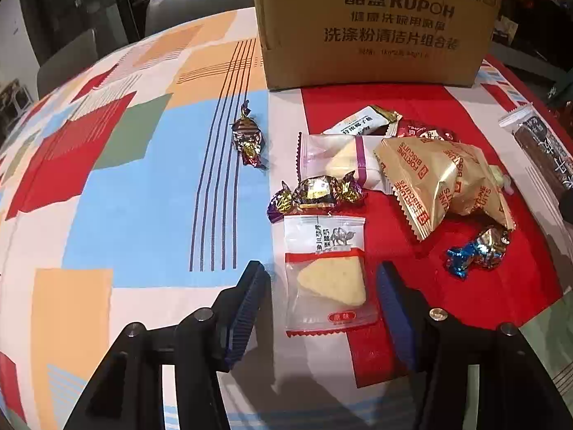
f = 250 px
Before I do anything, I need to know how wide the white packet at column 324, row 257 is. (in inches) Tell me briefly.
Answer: In reality, the white packet at column 324, row 257 is 1.5 inches wide.
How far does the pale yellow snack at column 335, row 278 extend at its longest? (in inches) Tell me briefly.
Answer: Tip to tip, the pale yellow snack at column 335, row 278 measures about 1.2 inches.
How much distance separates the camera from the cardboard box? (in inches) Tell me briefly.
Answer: The cardboard box has a depth from the camera of 6.0 inches.
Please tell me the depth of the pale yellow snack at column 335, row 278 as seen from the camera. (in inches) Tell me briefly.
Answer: Measured from the camera, the pale yellow snack at column 335, row 278 is 4.7 inches away.
